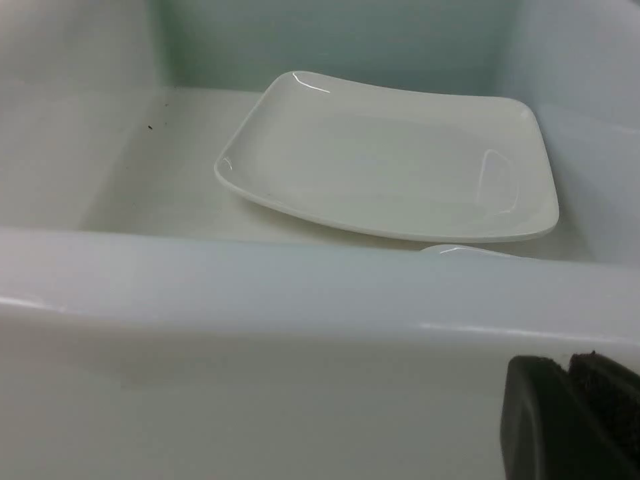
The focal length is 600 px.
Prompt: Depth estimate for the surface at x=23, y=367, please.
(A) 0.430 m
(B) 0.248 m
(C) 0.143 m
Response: C

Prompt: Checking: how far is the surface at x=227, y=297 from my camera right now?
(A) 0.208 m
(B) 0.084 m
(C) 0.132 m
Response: C

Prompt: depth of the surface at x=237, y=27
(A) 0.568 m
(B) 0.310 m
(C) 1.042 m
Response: A

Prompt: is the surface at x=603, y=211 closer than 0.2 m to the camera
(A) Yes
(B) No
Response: B

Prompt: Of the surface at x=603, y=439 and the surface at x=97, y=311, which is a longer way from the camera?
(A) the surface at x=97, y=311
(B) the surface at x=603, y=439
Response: A

